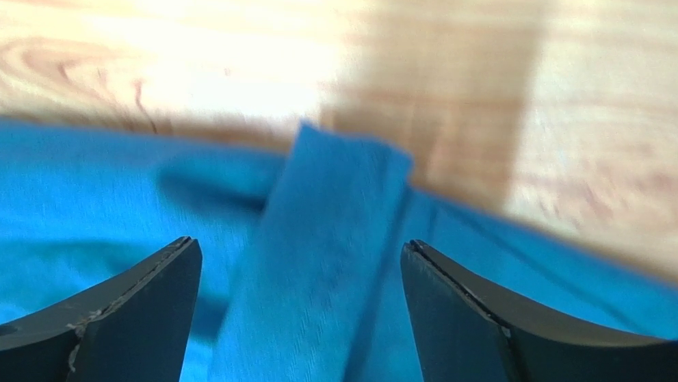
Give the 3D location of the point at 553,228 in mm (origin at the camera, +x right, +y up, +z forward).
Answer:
(78, -14, 168)

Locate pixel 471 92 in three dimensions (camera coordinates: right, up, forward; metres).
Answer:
(0.046, 0.034, 0.157)

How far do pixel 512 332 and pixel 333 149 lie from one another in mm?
97

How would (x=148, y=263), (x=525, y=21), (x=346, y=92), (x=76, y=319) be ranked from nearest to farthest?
(x=76, y=319)
(x=148, y=263)
(x=525, y=21)
(x=346, y=92)

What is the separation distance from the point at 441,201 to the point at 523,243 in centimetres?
3.2

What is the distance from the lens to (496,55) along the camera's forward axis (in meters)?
0.152

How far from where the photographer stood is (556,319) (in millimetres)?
84

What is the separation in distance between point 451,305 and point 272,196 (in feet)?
0.272

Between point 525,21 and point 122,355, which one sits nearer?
point 122,355

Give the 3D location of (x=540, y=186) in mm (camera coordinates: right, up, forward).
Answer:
(71, 2, 163)

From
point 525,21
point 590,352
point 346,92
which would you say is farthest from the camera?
point 346,92

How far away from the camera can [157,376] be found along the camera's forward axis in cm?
10.5

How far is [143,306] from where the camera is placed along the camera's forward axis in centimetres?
9.7

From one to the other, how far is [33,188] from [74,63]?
0.193 feet

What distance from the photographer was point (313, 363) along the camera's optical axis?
0.159m

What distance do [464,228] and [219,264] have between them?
0.096 m

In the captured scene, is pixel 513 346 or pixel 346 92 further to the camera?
pixel 346 92

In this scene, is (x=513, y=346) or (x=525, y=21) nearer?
(x=513, y=346)

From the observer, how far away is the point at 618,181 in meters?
0.157

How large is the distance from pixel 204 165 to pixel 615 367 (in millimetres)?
146

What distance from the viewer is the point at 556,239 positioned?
0.548 feet

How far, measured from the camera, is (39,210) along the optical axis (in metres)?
0.174

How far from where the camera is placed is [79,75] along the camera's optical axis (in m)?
0.189
